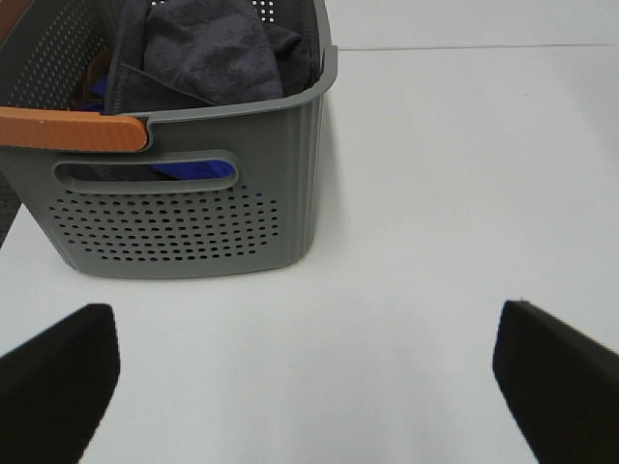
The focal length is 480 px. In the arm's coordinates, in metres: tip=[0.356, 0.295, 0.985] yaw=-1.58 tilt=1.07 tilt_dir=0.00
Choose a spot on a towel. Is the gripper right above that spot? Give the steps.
Towel: pixel (208, 53)
Where the gripper would land: below the picture
Offset right in the picture ≈ -0.100 m
Offset up in the picture ≈ 0.383 m
Picture right, in the arm's axes = (cos(yaw), sin(yaw)) = (cos(-1.58), sin(-1.58)) = (-0.009, -1.000)
Picture up, in the arm's axes = (-sin(yaw), cos(yaw)) = (1.000, -0.009)
Move = offset right × picture right + offset up × picture up = -0.100 × (-0.009, -1.000) + 0.383 × (1.000, -0.009) = (0.384, 0.097) m
New position = tip + move = (0.356, 0.295) + (0.384, 0.097) = (0.740, 0.392) m
Distance to move = √(0.384² + 0.097²) = 0.396 m
Lined up (within 0.02 m)? 0.396 ≥ 0.02, so no
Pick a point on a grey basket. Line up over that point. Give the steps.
Grey basket: pixel (185, 222)
Where the gripper would land: below the picture
Offset right in the picture ≈ -0.093 m
Offset up in the picture ≈ 0.175 m
Picture right, in the arm's axes = (cos(yaw), sin(yaw)) = (cos(-1.58), sin(-1.58)) = (-0.009, -1.000)
Picture up, in the arm's axes = (-sin(yaw), cos(yaw)) = (1.000, -0.009)
Move = offset right × picture right + offset up × picture up = -0.093 × (-0.009, -1.000) + 0.175 × (1.000, -0.009) = (0.176, 0.091) m
New position = tip + move = (0.356, 0.295) + (0.176, 0.091) = (0.532, 0.386) m
Distance to move = √(0.176² + 0.091²) = 0.198 m
Lined up already (within 0.02 m)? 0.198 ≥ 0.02, so no
